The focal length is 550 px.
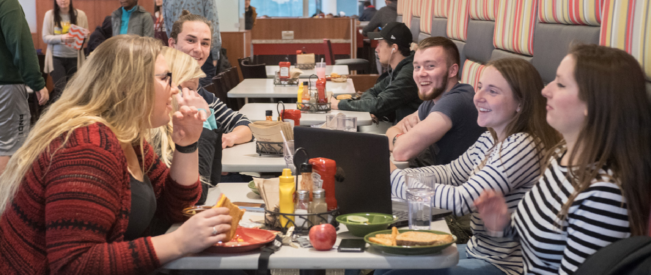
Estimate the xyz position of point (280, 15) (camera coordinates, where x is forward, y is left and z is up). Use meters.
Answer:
(14.73, 1.21, 3.28)

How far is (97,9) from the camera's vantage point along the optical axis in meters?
9.70

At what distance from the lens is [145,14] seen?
5859 mm

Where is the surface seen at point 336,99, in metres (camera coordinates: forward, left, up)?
(4.00, -0.08, 0.27)

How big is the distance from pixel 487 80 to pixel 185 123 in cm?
102

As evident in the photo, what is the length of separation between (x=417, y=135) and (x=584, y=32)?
795 mm

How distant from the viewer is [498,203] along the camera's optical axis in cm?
159

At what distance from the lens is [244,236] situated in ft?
4.97

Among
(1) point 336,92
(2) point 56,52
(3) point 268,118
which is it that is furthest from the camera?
(2) point 56,52

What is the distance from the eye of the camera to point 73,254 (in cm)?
124

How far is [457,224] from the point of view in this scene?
2180 mm

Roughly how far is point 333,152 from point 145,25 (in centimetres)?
474

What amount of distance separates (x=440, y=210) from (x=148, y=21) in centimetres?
486

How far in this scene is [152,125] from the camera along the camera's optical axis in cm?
154

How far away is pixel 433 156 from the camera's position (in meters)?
2.63

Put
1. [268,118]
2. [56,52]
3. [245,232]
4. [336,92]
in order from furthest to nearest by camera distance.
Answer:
[56,52], [336,92], [268,118], [245,232]

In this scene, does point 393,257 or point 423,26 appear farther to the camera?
point 423,26

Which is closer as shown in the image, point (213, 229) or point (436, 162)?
point (213, 229)

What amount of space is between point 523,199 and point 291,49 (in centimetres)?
985

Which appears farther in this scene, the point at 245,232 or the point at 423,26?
the point at 423,26

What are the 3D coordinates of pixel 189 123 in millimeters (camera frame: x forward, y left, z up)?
(1662, 412, 42)

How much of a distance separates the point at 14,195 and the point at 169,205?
49 centimetres

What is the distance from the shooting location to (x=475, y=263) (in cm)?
175
